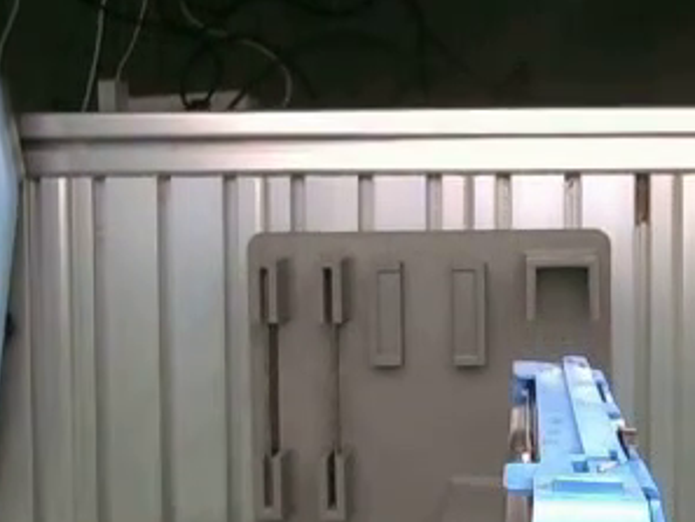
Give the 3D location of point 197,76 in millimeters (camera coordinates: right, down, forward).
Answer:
(-222, -280, 1448)

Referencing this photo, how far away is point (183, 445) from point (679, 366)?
0.963 feet

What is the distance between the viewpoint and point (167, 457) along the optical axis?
57.5 centimetres

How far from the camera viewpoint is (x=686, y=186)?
502 millimetres

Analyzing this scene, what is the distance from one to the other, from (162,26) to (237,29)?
11.7 cm

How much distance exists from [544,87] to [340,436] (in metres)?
0.910

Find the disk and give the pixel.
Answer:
(567,455)

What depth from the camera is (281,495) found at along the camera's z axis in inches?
20.90

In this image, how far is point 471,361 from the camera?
0.514 metres

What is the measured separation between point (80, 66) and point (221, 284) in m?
1.034

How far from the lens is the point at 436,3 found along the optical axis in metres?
1.353

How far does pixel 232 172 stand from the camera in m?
0.556

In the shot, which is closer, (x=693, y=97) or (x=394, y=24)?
(x=693, y=97)

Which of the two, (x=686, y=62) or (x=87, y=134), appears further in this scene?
(x=686, y=62)

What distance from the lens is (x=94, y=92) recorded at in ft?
4.882

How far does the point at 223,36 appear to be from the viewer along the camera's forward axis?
4.708 feet

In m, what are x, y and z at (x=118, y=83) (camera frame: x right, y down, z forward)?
(-0.337, -0.267, 1.452)

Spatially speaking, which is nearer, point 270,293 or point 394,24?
point 270,293
